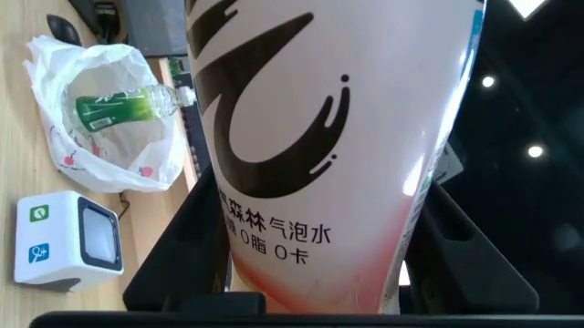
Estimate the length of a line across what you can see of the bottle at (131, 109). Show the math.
Real span ≈ 5.5 cm
Endpoints: (127, 91), (134, 121)
Apparent span = √((134 - 127)² + (121 - 91)²) = 31 px
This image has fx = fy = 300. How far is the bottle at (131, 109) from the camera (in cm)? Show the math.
Distance = focal length · real span / apparent span = 300 · 5.5 / 31 = 53.2 cm
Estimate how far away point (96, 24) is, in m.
0.826
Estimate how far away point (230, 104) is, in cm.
6.0
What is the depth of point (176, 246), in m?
0.078
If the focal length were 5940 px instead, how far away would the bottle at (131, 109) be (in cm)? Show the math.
Distance = focal length · real span / apparent span = 5940 · 5.5 / 31 = 1053.9 cm
